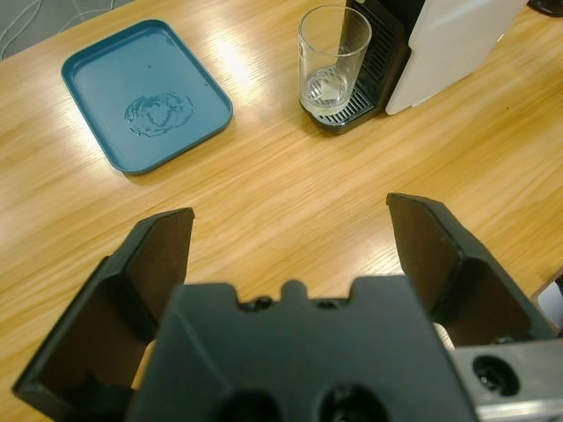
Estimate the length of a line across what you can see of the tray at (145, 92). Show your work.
Actual size ≈ 17.3 cm
Edge pixels: (89, 126), (199, 63)
Size in pixels = √((199 - 89)² + (126 - 63)²) = 127 px
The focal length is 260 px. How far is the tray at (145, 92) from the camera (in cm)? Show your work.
Depth = focal length · actual size / size in pixels = 260 · 17.3 / 127 = 35.4 cm
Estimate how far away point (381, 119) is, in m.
0.357
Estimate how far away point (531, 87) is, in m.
0.380
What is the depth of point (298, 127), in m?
0.352
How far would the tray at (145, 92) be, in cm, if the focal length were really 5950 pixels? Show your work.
Depth = focal length · actual size / size in pixels = 5950 · 17.3 / 127 = 810.5 cm
